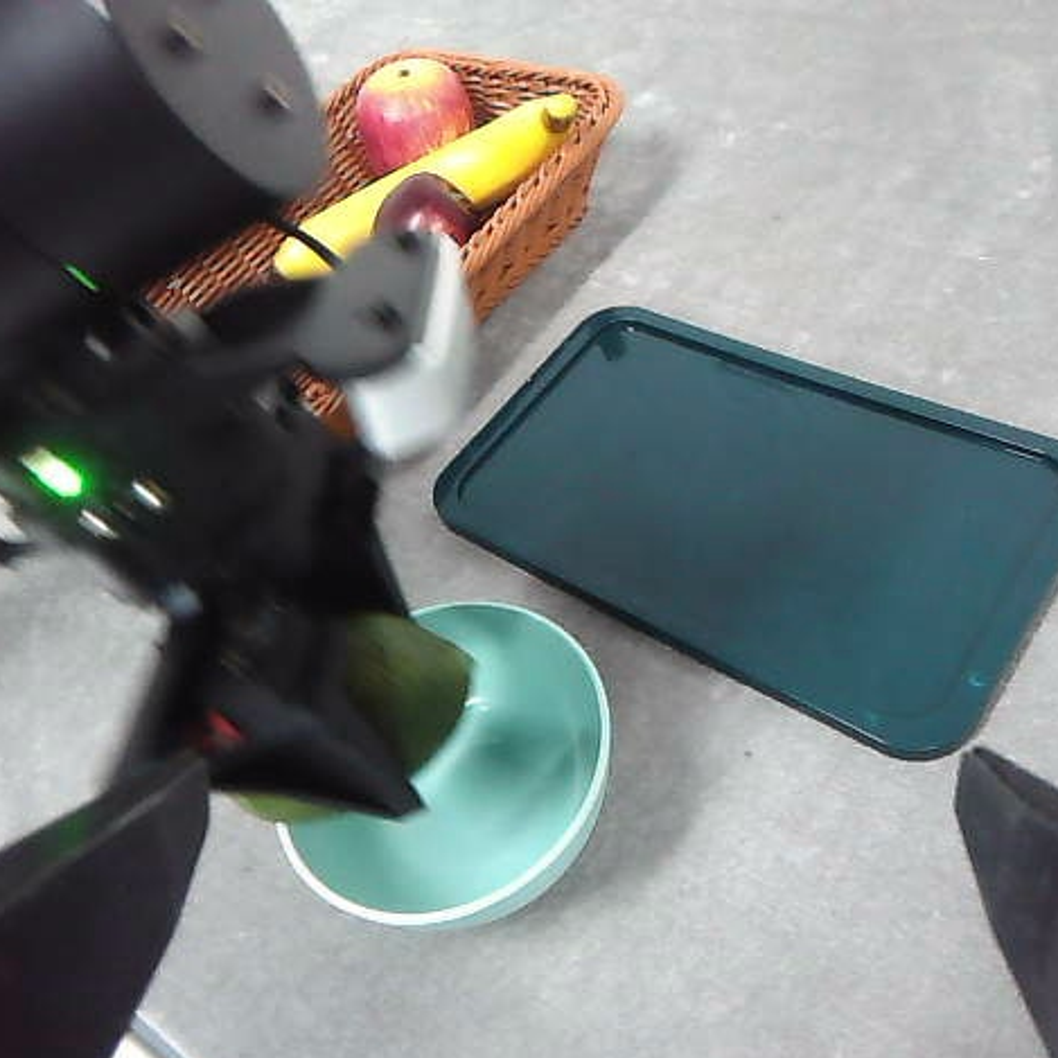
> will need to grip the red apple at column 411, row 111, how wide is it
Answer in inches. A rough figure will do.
Maybe 3 inches.
